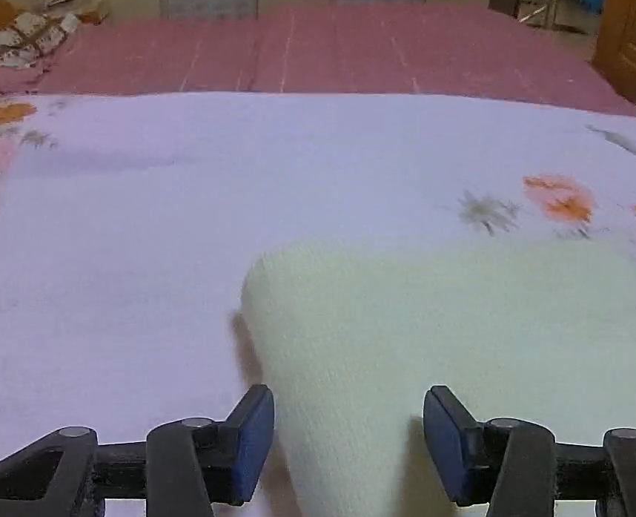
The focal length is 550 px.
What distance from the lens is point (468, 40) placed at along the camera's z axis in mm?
1645

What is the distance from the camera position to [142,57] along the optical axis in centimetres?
159.9

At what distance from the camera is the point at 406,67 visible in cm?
141.4

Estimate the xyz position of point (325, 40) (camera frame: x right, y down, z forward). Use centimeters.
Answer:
(1.8, -64.1, 157.1)

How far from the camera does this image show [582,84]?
1.423 metres

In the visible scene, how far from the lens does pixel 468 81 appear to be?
4.488ft

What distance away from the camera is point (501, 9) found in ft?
8.845

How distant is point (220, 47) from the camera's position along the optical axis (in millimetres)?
1632

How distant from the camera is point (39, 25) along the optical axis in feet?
5.269

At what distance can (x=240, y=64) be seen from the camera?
59.82 inches
